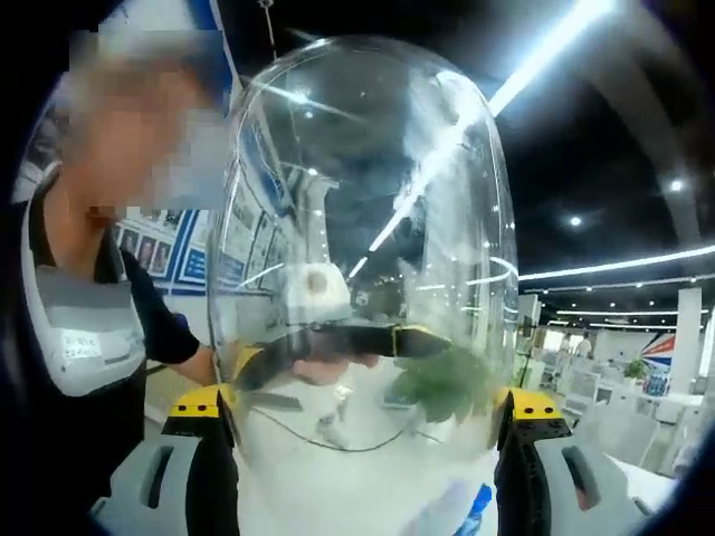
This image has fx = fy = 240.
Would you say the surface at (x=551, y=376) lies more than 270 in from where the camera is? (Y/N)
N
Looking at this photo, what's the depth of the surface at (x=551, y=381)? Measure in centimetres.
351.2
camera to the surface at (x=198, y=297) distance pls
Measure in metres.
1.950
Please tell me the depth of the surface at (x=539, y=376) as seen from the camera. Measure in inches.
127.6
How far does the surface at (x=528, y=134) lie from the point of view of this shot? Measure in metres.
1.484
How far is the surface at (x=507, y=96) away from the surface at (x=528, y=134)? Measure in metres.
0.642
